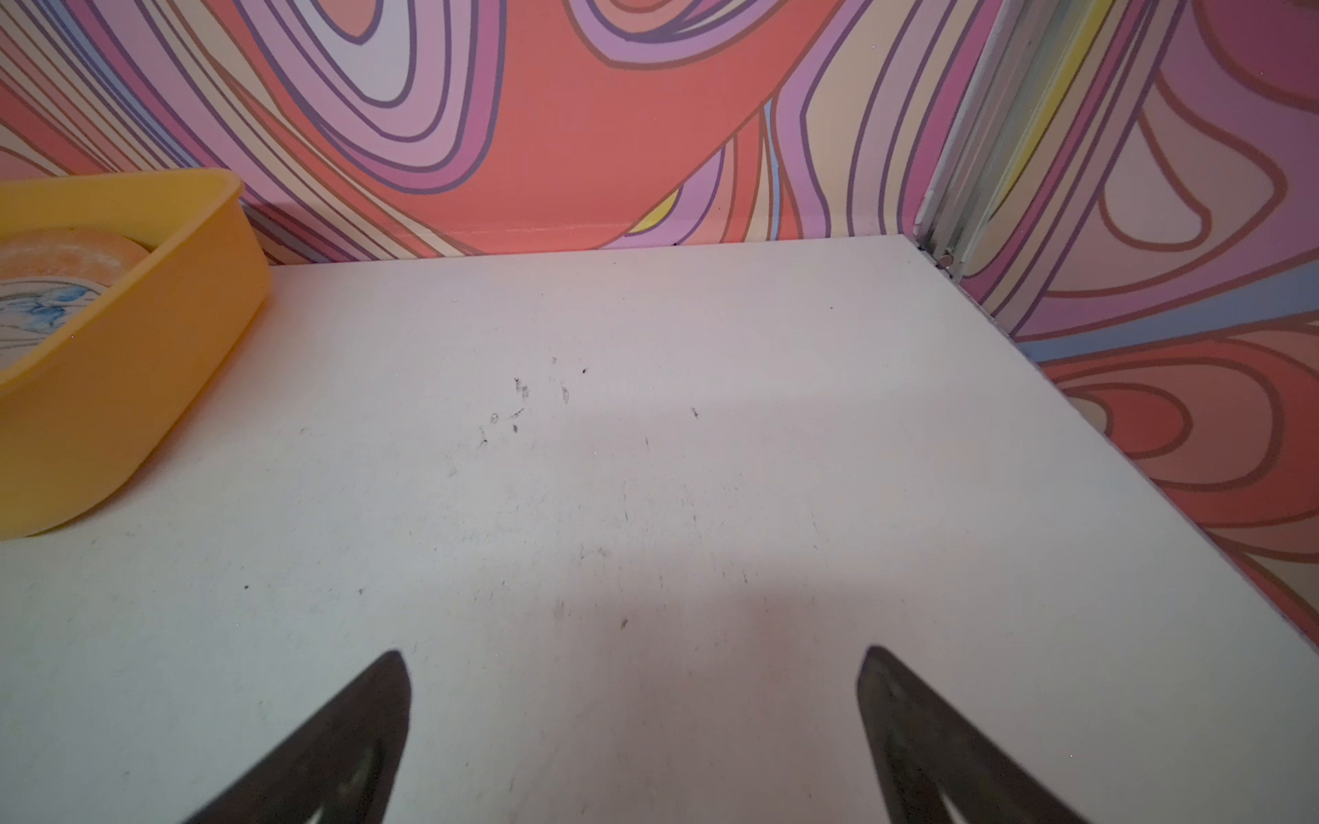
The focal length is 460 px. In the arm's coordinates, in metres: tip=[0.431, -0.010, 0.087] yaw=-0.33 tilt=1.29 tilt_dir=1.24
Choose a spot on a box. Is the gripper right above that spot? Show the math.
Box: pixel (141, 342)
Spot straight below the gripper: (644, 768)
Gap right in the picture ≈ -0.242 m
Gap up in the picture ≈ 0.147 m
Picture right, in the arm's axes = (cos(yaw), sin(yaw)) = (cos(-0.33), sin(-0.33)) = (0.946, -0.324)
Picture up, in the arm's axes = (-sin(yaw), cos(yaw)) = (0.324, 0.946)
Move = gap right * picture right + gap up * picture up = -0.242 * (0.946, -0.324) + 0.147 * (0.324, 0.946) = (-0.181, 0.217) m
New position = tip + move = (0.431, -0.010) + (-0.181, 0.217) = (0.250, 0.207) m
Length of the move = sqrt((-0.181)^2 + 0.217^2) = 0.283 m
Lined up (within 0.02 m)? 0.283 >= 0.02, so no
